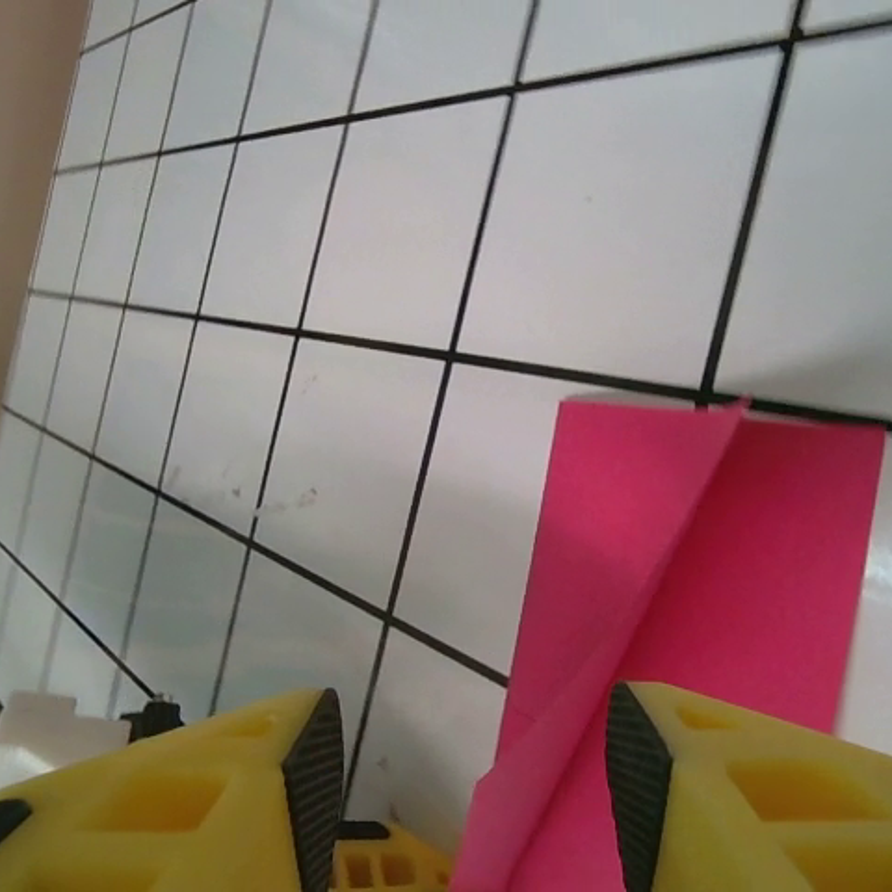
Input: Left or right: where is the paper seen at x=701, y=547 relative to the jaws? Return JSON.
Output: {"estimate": "right"}
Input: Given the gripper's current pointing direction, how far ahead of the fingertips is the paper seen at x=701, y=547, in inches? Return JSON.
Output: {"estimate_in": 4}
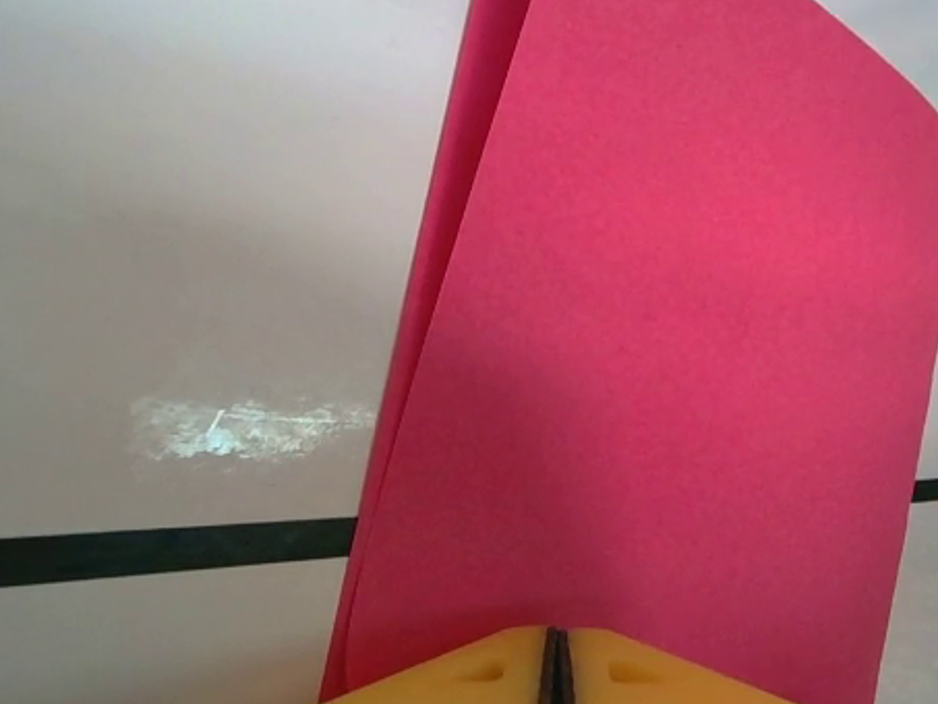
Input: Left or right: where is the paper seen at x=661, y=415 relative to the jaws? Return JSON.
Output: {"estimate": "right"}
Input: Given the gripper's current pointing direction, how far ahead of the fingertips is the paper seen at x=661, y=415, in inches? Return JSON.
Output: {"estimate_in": 1}
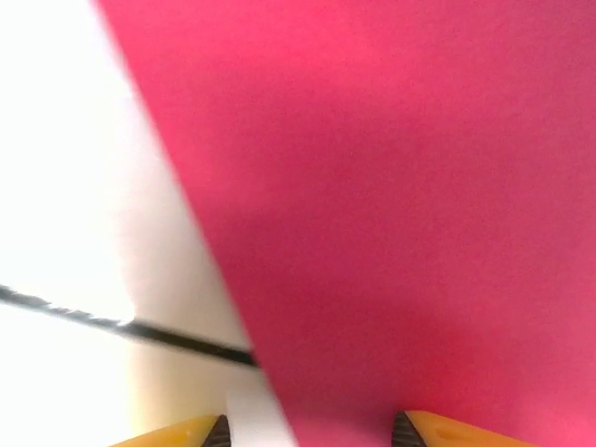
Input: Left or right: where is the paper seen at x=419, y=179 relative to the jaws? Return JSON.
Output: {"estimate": "right"}
